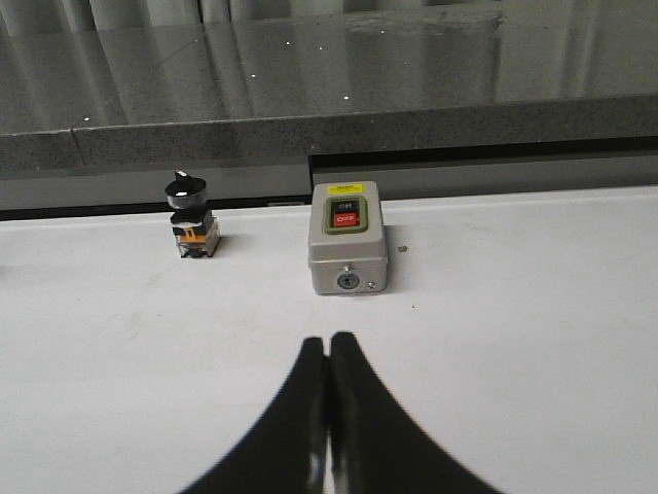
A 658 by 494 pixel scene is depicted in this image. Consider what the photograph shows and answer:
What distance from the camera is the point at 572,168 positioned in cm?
49.9

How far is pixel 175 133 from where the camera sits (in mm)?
481

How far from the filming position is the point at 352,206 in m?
0.406

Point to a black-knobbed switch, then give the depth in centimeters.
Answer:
(190,216), 43.1 centimeters

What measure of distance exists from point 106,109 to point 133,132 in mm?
75

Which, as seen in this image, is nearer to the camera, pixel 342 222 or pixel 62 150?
pixel 342 222

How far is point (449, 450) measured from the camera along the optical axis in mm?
275

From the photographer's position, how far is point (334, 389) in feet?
0.291

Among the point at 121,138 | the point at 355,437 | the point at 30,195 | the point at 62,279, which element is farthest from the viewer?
the point at 30,195

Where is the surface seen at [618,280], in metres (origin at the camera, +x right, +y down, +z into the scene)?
(0.220, 0.034, 0.384)

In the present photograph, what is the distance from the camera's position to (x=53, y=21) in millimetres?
1046

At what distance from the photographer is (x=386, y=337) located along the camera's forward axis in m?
0.352

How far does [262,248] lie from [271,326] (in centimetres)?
10.7

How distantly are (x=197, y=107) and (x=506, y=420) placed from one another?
1.323ft

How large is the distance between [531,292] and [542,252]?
57 mm

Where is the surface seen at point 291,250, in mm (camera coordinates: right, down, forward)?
(-31, 14, 454)

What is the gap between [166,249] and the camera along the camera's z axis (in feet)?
1.545

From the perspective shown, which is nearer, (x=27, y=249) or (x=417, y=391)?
(x=417, y=391)
